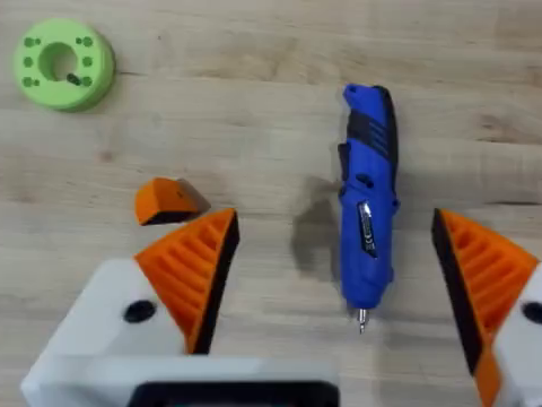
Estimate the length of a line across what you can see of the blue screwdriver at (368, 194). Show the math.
True size ≈ 20.1 cm
Endpoints: (366, 86), (371, 308)
Apparent size = √((371 − 366)² + (308 − 86)²) = 222 px
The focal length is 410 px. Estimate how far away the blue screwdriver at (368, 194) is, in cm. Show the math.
Distance from the camera = focal length × true size ÷ apparent size = 410 × 20.1 ÷ 222 = 37.1 cm
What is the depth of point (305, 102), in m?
0.411
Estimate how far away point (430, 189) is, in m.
0.408
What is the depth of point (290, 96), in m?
0.411
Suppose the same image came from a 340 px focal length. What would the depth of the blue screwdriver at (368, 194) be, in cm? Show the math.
Distance from the camera = focal length × true size ÷ apparent size = 340 × 20.1 ÷ 222 = 30.8 cm
